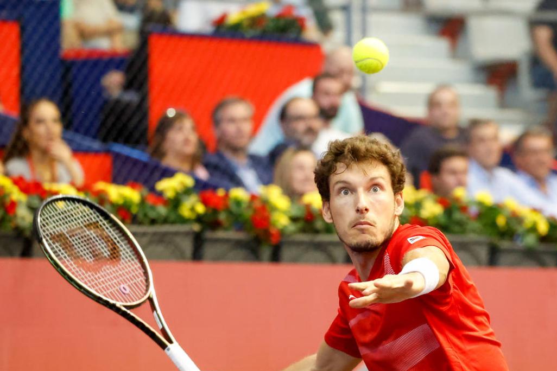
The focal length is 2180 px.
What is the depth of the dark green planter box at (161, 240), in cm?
1170.3
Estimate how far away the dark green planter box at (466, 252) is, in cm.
1310.9
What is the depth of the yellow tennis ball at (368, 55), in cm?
1017.2
